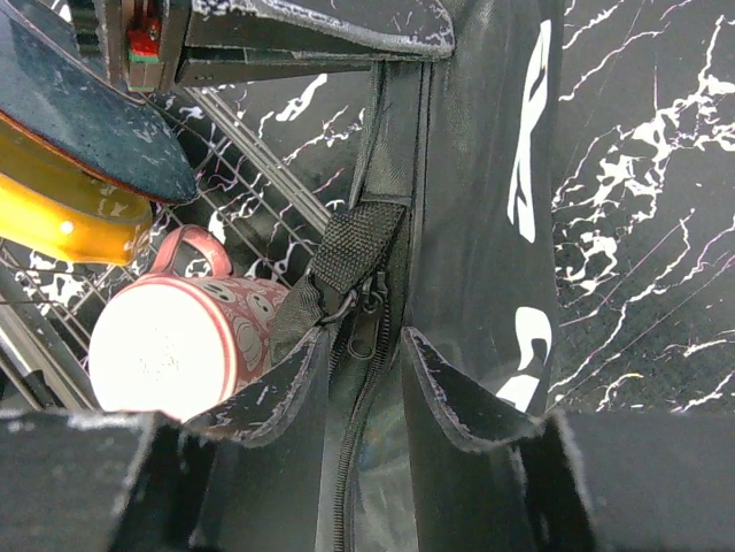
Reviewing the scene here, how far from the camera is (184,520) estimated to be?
41 mm

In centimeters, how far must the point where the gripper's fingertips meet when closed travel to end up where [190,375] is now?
11.9

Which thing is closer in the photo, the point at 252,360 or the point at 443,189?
the point at 443,189

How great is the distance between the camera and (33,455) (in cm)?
3.2

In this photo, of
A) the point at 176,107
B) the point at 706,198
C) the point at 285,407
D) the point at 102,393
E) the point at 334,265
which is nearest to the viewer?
the point at 285,407

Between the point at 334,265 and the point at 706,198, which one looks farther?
the point at 706,198

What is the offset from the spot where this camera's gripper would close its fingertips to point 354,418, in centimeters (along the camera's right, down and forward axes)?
(-0.5, 3.0, 1.3)

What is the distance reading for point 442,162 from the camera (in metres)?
0.142

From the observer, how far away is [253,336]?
24.1 centimetres

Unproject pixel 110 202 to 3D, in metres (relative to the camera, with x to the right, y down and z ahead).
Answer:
(-0.162, -0.048, 0.277)

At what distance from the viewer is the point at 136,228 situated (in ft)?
0.991

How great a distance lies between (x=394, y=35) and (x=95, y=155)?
169 millimetres

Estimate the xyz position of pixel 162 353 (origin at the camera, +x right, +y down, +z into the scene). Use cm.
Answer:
(-10.6, 3.7, 22.6)

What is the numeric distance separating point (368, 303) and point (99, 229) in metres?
0.204

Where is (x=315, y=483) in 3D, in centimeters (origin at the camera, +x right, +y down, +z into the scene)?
(-1.4, 4.9, 10.8)

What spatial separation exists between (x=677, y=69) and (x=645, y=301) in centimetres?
16.1

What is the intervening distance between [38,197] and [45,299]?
0.702ft

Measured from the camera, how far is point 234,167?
366mm

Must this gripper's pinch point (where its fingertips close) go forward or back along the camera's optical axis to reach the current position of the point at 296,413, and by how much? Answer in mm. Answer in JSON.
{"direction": "back", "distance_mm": 68}

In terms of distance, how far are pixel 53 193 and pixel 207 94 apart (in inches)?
6.81

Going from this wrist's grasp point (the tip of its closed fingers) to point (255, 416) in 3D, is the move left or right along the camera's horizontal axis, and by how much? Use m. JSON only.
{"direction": "left", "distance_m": 0.018}

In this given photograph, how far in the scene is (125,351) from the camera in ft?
0.756

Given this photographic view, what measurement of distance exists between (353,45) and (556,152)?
0.245m

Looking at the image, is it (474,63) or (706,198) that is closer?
(474,63)

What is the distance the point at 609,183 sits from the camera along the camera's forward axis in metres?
0.314

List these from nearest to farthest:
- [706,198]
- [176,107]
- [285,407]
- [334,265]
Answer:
[285,407], [334,265], [706,198], [176,107]

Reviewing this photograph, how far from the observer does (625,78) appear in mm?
311
